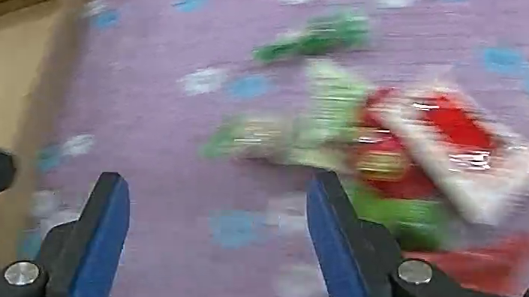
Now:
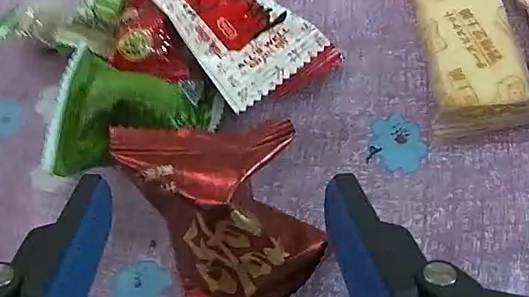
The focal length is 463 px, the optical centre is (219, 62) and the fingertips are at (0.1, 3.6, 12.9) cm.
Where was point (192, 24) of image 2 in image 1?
[438, 149]
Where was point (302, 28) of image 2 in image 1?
[517, 145]
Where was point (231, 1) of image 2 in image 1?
[463, 125]
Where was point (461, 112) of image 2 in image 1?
out of view
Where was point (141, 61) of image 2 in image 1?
[394, 183]
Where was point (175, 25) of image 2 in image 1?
[414, 148]
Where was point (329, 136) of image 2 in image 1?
out of view
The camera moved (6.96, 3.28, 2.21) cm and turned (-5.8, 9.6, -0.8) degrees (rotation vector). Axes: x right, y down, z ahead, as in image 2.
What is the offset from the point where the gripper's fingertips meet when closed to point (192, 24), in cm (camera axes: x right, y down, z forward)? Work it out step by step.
Match in image 1: (438, 149)
Lens distortion: too large to triangulate
Depth by eye ~ 16.7 cm
Right of the camera = (x - centre x) * depth / focal length = (192 - 219) * 16.7 / 463 = -1.0 cm
Down from the camera = (y - centre y) * depth / focal length = (24 - 62) * 16.7 / 463 = -1.4 cm
Offset = (right, down, depth) - fingertips = (-1.0, -1.4, 16.7) - (0.1, 3.6, 12.9) = (-1.1, -5.0, 3.8) cm
Between the fingers? no
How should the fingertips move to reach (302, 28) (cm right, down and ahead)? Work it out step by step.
Match in image 1: (517, 145)
Lens distortion: too large to triangulate
Depth by eye ~ 15.5 cm
Right of the camera = (x - centre x) * depth / focal length = (302 - 219) * 15.5 / 463 = 2.8 cm
Down from the camera = (y - centre y) * depth / focal length = (28 - 62) * 15.5 / 463 = -1.1 cm
Offset = (right, down, depth) - fingertips = (2.8, -1.1, 15.5) - (0.1, 3.6, 12.9) = (2.7, -4.7, 2.6) cm
Between the fingers? no
